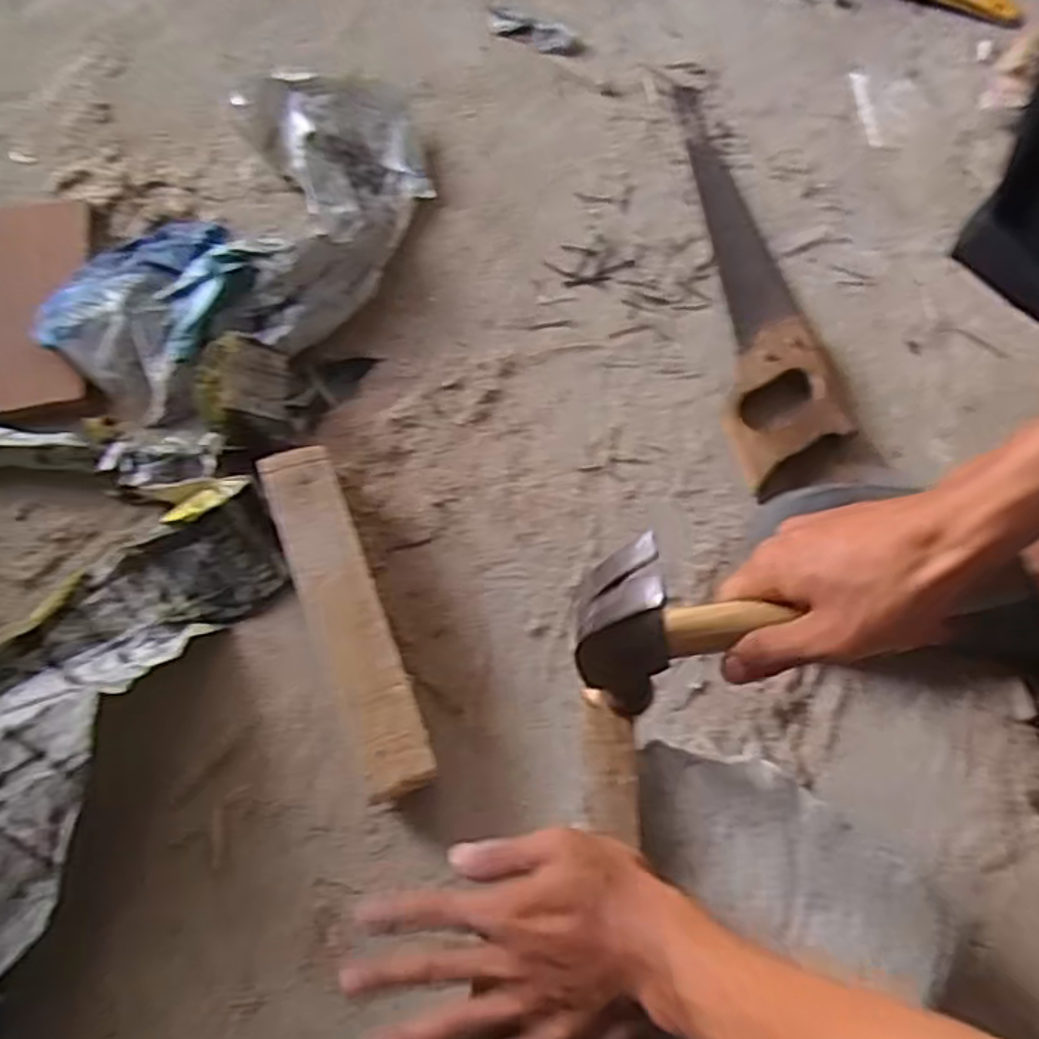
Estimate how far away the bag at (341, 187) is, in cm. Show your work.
Edges: (298, 73), (298, 355)
Actual size ~ 23.6 cm
Apparent size = 355 - 73 = 282 px
Focal length ~ 850 px
Distance from the camera = focal length * actual size / apparent size = 850 * 23.6 / 282 = 71.1 cm
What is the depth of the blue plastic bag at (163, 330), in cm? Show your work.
Edges: (265, 240), (140, 428)
Actual size ~ 17.4 cm
Apparent size = sqrt((265 - 140)**2 + (428 - 240)**2) = 226 px
Distance from the camera = focal length * actual size / apparent size = 850 * 17.4 / 226 = 65.4 cm
